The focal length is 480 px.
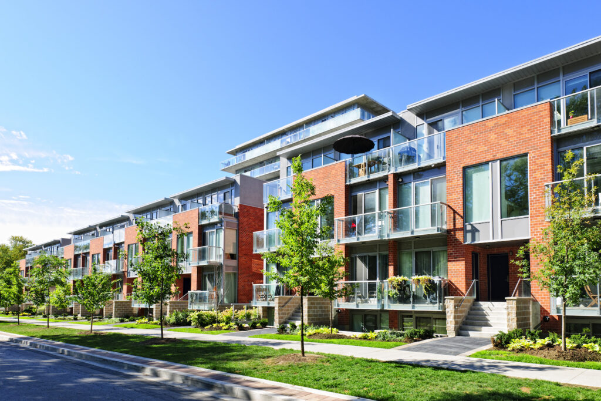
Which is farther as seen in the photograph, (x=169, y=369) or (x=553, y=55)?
(x=553, y=55)

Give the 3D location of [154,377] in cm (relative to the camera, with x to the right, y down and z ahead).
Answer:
(-369, 445, 1201)

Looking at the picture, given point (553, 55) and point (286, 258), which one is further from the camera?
point (553, 55)

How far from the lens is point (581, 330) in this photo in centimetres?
1623

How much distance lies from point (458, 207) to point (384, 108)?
91.7 feet

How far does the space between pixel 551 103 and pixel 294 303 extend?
1447cm

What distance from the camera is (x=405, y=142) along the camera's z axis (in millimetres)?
21375

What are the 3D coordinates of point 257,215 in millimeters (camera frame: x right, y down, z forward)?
(-3176, 1080, 35062)

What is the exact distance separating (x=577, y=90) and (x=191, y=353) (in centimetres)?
1675

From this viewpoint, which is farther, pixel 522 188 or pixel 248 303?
pixel 248 303

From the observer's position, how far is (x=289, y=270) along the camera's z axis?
44.8 feet

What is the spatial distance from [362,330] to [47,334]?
15.7 metres

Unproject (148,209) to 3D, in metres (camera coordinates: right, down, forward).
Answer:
(-14.64, 0.90, 45.78)

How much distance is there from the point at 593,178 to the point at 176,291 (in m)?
16.7

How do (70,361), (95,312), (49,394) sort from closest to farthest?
(49,394), (70,361), (95,312)

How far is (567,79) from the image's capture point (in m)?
18.3

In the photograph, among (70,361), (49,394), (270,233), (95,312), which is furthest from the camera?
(95,312)

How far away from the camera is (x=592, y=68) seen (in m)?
17.7

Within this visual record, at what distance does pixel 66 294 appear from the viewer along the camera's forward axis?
96.2 ft

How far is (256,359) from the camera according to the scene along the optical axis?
13.3m

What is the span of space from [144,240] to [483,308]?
87.4 feet

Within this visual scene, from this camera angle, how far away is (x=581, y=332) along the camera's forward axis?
16.2 metres

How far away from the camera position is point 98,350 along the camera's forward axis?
16766 mm
